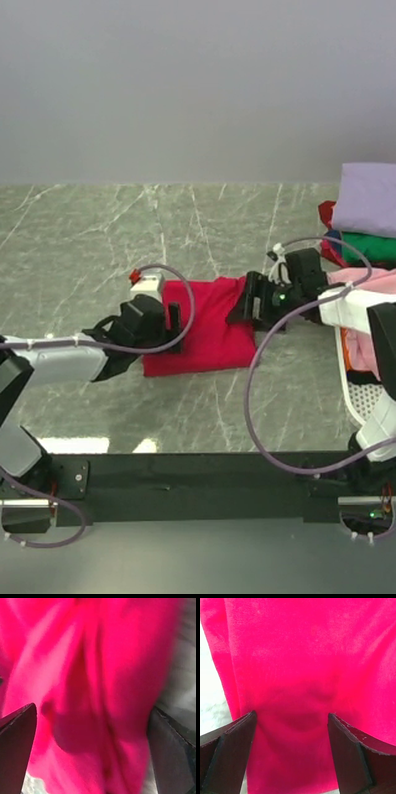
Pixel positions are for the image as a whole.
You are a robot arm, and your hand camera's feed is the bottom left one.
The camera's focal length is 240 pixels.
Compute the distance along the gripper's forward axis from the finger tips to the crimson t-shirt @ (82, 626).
2.2 cm

